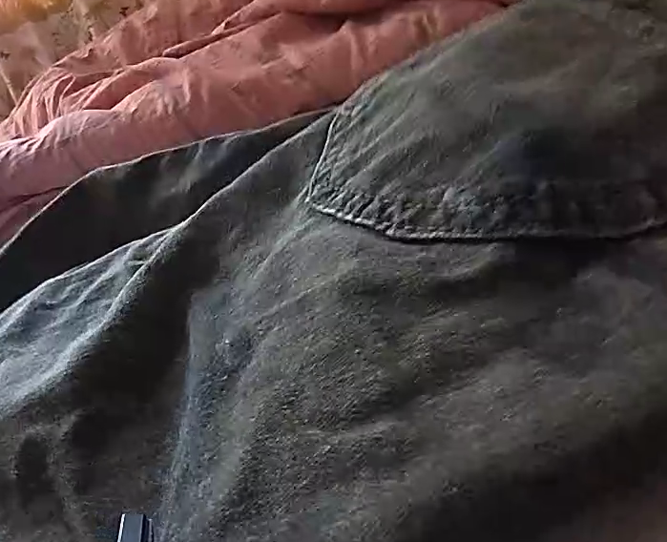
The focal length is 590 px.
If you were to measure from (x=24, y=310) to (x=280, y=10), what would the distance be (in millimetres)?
459

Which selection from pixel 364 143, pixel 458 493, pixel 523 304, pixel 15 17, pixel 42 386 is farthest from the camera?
pixel 15 17

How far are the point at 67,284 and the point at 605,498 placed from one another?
21.0cm

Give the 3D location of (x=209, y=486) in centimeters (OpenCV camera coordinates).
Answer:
(-2.3, 4.1, 10.5)

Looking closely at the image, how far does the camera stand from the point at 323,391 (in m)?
0.110

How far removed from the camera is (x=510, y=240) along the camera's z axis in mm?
131

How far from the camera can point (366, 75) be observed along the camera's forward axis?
1.590 feet

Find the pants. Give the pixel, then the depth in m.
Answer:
(360, 357), 0.115 m

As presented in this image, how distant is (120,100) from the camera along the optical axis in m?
0.573

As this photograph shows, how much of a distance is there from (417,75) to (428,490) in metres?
0.153

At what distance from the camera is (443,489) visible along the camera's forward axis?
0.085 meters

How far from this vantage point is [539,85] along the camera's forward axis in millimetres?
161

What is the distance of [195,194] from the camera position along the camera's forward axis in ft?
0.871

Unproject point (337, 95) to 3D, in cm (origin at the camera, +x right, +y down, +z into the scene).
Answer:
(0.9, -14.9, 48.7)

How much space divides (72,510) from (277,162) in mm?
133

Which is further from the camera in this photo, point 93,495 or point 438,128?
point 438,128

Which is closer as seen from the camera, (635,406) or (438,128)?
(635,406)

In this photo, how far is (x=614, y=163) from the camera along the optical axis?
5.23 inches
